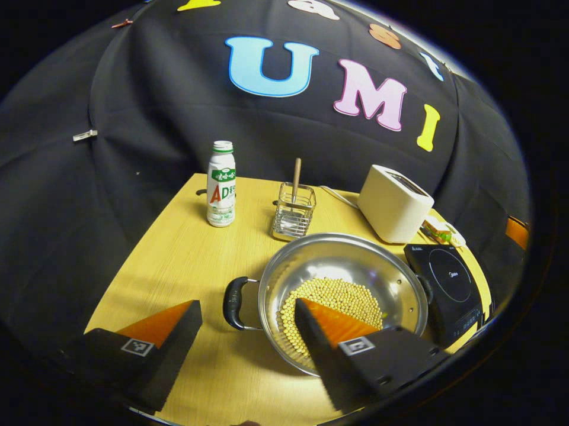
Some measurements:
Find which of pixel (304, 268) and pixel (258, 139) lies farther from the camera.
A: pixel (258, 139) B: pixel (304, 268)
A
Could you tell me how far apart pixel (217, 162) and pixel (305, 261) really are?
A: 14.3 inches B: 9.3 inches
B
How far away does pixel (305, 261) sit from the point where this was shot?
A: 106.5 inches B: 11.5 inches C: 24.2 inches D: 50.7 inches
B
